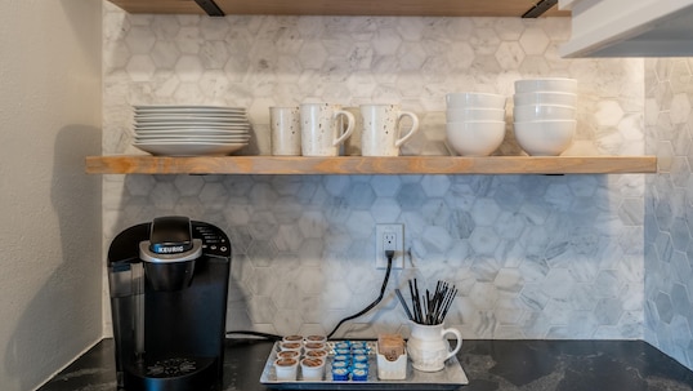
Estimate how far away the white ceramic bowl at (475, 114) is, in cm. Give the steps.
Endpoints: (445, 114), (505, 114)
Real size ≈ 13.5 cm
Size in the image = 505 - 445 = 60 px
Focal length ≈ 510 px
Distance = focal length × real size / size in the image = 510 × 13.5 / 60 = 114.8 cm
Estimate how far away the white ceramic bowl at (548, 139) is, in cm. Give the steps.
Endpoints: (514, 135), (574, 133)
Real size ≈ 13.7 cm
Size in the image = √((574 - 514)² + (135 - 133)²) = 60 px
Distance = focal length × real size / size in the image = 510 × 13.7 / 60 = 116.5 cm
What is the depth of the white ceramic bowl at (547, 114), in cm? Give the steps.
Endpoints: (512, 113), (574, 111)
Real size ≈ 13.9 cm
Size in the image = √((574 - 512)² + (113 - 111)²) = 62 px
Distance = focal length × real size / size in the image = 510 × 13.9 / 62 = 114.3 cm
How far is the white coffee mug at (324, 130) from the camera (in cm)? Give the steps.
Endpoints: (300, 127), (355, 127)
Real size ≈ 12.5 cm
Size in the image = 355 - 300 = 55 px
Distance = focal length × real size / size in the image = 510 × 12.5 / 55 = 115.9 cm
